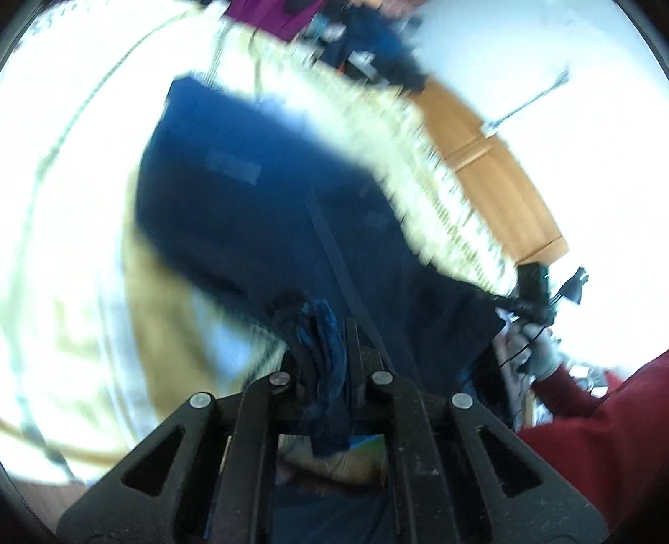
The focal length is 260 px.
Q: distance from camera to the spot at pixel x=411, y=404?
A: about 6.8cm
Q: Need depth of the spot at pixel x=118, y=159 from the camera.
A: about 17.3cm
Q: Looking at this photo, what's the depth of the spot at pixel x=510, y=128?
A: about 96.9cm
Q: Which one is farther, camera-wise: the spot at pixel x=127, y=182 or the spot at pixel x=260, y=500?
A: the spot at pixel x=127, y=182
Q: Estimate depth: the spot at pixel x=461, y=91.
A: about 114.3cm
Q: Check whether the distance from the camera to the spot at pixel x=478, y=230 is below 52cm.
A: no
